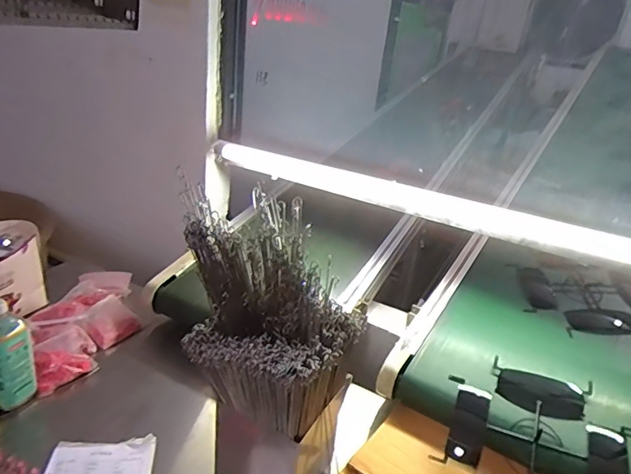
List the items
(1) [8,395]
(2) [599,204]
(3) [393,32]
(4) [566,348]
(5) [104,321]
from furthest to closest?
(3) [393,32] → (2) [599,204] → (5) [104,321] → (4) [566,348] → (1) [8,395]

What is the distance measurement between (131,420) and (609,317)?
1055 millimetres

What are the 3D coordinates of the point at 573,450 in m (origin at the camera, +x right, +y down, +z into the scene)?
(0.439, 0.363, 0.837)

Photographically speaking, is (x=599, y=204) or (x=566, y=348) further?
(x=599, y=204)

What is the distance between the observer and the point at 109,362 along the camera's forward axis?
113.0 centimetres

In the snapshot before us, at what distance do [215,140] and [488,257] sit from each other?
0.803 metres

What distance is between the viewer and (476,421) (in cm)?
89.9

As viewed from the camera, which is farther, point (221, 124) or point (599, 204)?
point (599, 204)

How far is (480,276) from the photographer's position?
121.5cm

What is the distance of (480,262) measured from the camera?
1256 mm

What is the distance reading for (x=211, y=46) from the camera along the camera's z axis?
1.256m

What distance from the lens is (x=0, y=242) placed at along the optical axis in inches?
45.30

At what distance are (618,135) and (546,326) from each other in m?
1.249

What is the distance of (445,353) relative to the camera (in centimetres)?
102.4

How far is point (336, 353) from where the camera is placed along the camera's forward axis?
2.289 ft

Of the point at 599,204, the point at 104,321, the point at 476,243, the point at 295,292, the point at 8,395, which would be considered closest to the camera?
the point at 295,292

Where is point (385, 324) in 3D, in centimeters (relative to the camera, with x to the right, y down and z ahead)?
(18.2, 22.9, 127.9)

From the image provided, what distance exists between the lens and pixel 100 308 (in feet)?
3.990

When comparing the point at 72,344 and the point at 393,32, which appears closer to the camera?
the point at 72,344

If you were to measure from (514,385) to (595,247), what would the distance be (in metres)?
0.339

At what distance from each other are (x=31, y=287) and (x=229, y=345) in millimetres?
722

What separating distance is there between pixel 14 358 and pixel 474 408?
2.832 ft

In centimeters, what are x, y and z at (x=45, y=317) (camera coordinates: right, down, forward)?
(-61.7, 18.3, 109.8)
